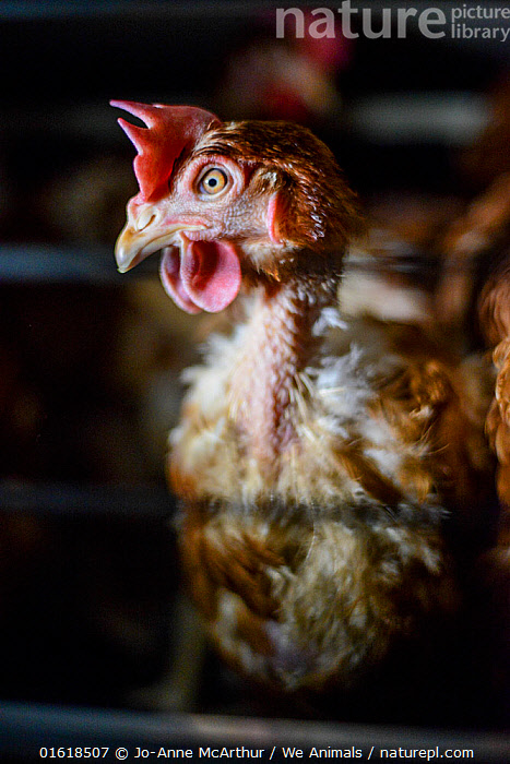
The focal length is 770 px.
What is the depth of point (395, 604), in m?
0.226
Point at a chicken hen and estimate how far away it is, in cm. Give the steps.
Position in the image: (296, 407)
Opposite edges: (213, 115), (370, 665)
Span in the image = sqrt((370 - 213)^2 + (665 - 115)^2) = 572 px
Physical span ≈ 18.5 cm
Distance from the camera = focal length * physical span / span in the image = 770 * 18.5 / 572 = 24.9 cm
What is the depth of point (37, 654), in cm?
21.9
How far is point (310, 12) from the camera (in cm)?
25.8
